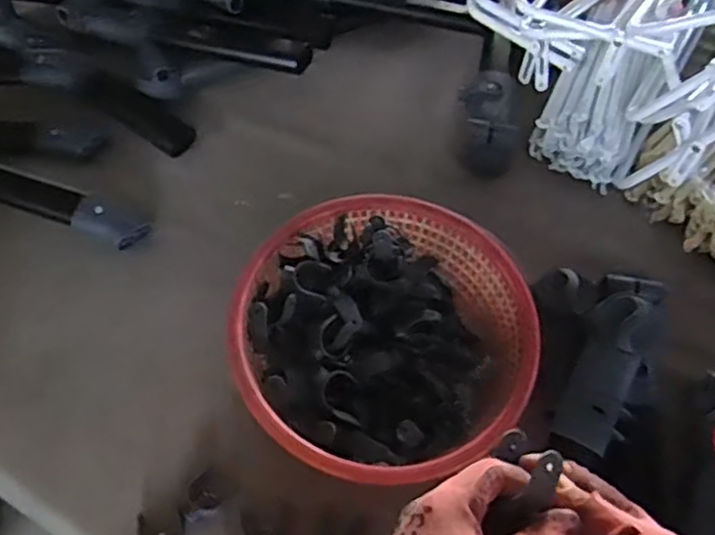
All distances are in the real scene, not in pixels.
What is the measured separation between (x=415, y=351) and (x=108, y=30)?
636mm

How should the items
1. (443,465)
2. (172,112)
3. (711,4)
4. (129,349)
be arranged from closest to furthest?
(443,465) < (129,349) < (172,112) < (711,4)

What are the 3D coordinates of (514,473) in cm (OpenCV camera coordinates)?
(9.4, 12.3, 40.1)

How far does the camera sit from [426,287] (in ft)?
2.391

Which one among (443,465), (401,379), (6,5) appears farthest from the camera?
(6,5)

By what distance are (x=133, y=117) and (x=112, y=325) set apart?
0.303 metres

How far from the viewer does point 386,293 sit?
0.711m

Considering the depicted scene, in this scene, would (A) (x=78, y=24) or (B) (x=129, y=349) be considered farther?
(A) (x=78, y=24)

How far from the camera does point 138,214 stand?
81.8cm

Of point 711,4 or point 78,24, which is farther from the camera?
point 711,4

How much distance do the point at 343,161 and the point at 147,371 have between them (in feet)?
1.232

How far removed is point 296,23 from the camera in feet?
3.063

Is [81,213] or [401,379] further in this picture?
[81,213]

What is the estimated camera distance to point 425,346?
702 millimetres

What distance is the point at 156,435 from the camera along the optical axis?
694 millimetres

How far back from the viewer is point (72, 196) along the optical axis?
799mm

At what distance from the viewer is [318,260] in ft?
2.288

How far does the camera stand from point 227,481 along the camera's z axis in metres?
0.664

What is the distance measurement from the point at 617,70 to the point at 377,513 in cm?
61.4

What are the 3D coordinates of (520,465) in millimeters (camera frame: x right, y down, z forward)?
(102, 124, 423)

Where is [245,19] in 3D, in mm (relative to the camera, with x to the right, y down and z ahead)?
(-155, -344, 928)

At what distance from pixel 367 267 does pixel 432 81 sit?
36.1 cm

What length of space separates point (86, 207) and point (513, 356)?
517 mm
